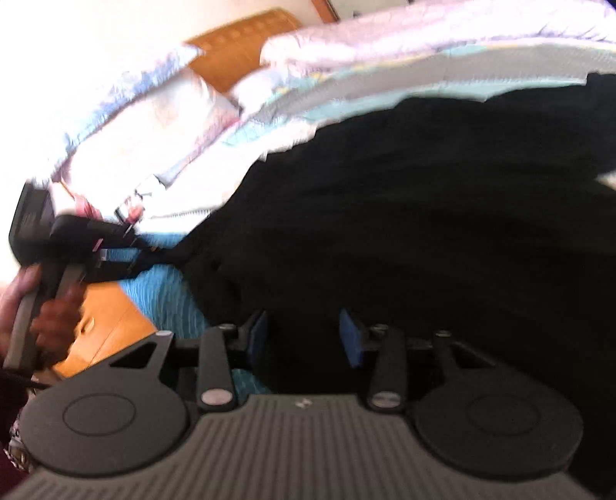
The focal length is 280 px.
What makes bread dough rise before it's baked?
Yeast
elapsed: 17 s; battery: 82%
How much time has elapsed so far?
17 seconds have elapsed.
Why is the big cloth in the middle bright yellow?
It's actually black.
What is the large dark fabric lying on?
It is lying on what looks like a bed with patterned bedding.
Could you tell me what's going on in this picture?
A hand at the left holds a dark gripper-like tool against a large black cloth spread over what looks like a bed, with another gripper in the foreground.
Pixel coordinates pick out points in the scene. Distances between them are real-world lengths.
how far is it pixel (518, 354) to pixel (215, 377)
Straight-line distance, pixel (518, 354) to pixel (215, 377): 113 mm.
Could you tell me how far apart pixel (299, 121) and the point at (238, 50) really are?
Measured point to point, pixel (299, 121) and the point at (238, 50) are 1232 mm apart.
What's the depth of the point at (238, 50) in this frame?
From the look of it, the point at (238, 50) is 1296 mm from the camera.
